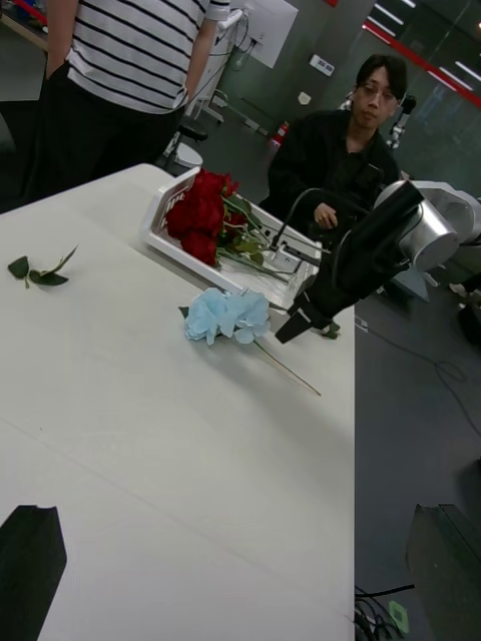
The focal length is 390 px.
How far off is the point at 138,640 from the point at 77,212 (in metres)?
0.704

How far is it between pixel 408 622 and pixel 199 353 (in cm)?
141.3

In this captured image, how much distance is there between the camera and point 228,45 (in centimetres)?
321.7

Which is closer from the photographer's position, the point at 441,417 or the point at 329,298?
the point at 329,298

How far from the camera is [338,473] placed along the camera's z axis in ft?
2.019

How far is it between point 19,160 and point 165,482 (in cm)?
232.4

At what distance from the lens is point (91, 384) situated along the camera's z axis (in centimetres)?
51.5

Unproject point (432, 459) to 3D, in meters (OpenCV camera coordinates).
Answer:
(1.045, 0.746, 2.098)

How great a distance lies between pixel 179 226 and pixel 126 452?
516 millimetres

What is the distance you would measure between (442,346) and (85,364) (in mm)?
3428

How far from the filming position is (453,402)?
268.6cm

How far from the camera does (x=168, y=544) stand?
0.418m

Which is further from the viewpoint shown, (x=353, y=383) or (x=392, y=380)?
(x=392, y=380)

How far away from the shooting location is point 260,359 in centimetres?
72.9

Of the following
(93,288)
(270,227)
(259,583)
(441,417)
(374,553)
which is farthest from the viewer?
(441,417)

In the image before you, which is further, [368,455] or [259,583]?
[368,455]

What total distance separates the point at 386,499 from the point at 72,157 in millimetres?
1834

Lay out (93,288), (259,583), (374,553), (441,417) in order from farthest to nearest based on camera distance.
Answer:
(441,417) > (374,553) > (93,288) > (259,583)

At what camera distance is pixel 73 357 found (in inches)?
20.91

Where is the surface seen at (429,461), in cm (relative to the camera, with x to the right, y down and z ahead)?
(101.7, 74.8, 207.4)

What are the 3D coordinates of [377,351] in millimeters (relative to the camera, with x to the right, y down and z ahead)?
(956, 208, 2699)

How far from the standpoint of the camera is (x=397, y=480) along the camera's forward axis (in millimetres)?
1854

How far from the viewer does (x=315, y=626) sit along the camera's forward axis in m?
0.430
